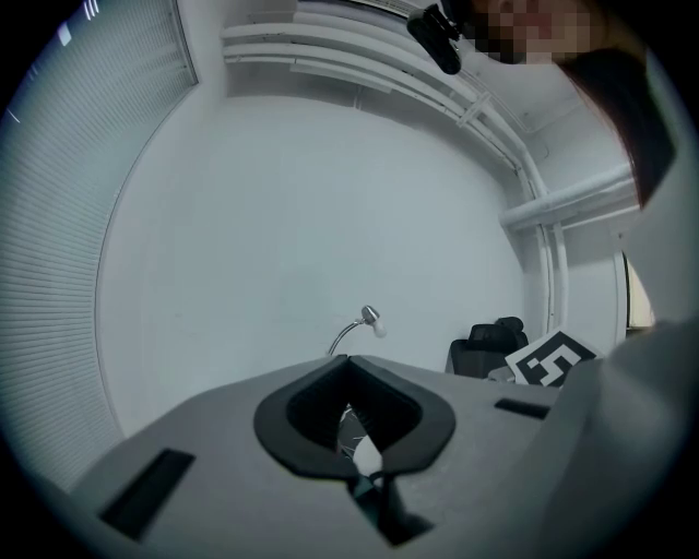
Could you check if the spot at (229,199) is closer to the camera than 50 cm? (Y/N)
N
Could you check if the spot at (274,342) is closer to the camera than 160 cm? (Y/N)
Y
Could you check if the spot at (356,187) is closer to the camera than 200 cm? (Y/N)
Y
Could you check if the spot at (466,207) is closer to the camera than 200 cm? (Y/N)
Y
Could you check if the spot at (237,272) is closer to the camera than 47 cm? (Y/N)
N
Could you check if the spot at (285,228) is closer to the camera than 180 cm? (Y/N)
Y
